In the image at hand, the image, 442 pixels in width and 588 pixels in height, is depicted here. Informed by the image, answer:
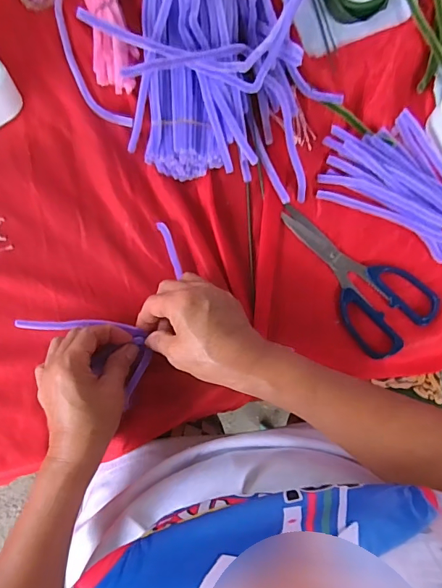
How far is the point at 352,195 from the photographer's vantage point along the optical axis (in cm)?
45.1

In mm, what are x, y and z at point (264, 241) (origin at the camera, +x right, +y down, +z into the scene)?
(40, -48, 431)

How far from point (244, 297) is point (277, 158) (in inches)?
5.73

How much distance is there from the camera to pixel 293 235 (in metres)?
0.440

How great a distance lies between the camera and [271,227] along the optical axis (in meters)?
0.438

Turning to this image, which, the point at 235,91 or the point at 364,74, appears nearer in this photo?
the point at 235,91

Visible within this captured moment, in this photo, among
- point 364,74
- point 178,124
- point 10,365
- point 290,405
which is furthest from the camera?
point 364,74

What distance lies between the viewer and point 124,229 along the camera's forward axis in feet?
1.409

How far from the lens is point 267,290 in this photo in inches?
16.46

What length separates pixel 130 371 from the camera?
376mm

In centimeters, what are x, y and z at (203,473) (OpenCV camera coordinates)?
(-1.5, 15.5, 34.4)

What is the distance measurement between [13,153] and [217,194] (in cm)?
21.0

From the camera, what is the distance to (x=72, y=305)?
0.404m

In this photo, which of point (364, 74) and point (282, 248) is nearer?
point (282, 248)

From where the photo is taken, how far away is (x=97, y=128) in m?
0.446

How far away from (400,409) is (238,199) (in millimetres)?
254

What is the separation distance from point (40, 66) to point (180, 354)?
336 millimetres

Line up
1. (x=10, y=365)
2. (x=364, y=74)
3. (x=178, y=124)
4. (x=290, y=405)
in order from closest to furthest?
(x=290, y=405), (x=10, y=365), (x=178, y=124), (x=364, y=74)

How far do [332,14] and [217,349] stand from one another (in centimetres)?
37.5

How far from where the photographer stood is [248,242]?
1.428 feet

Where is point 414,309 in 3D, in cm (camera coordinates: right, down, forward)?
(18.0, 1.9, 42.6)

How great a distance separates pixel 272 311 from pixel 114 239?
6.78 inches
